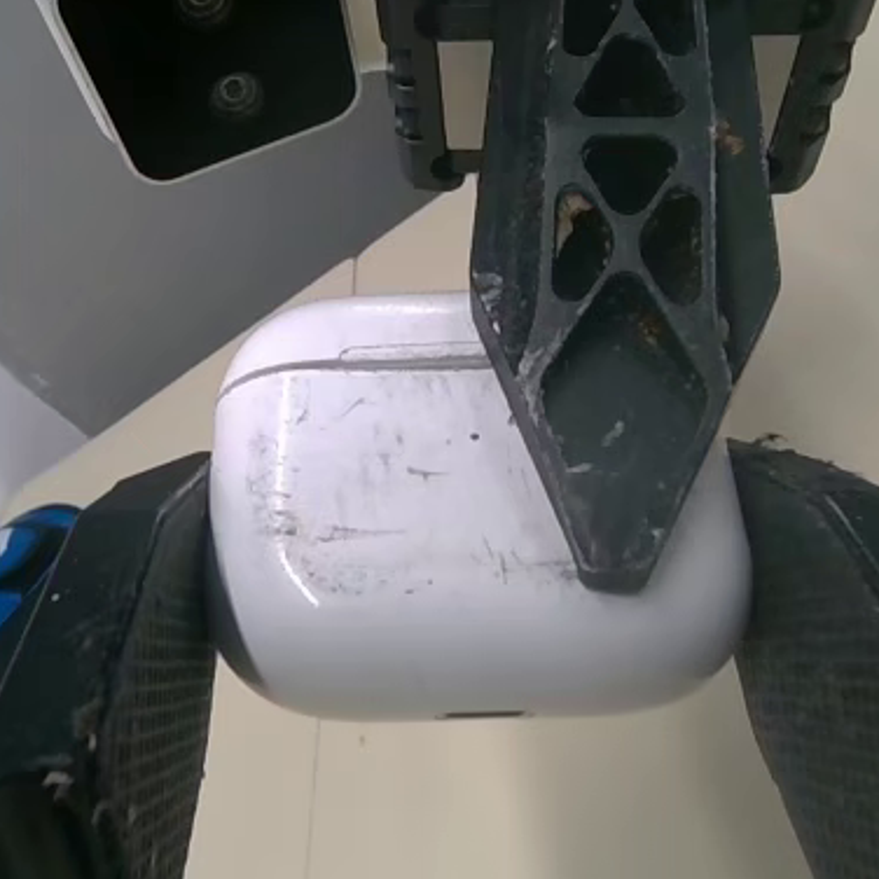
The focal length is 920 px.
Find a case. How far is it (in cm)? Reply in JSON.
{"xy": [370, 527], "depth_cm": 8.3}
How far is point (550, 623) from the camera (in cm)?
7.8
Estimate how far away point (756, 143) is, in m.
0.091
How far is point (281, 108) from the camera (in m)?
0.148
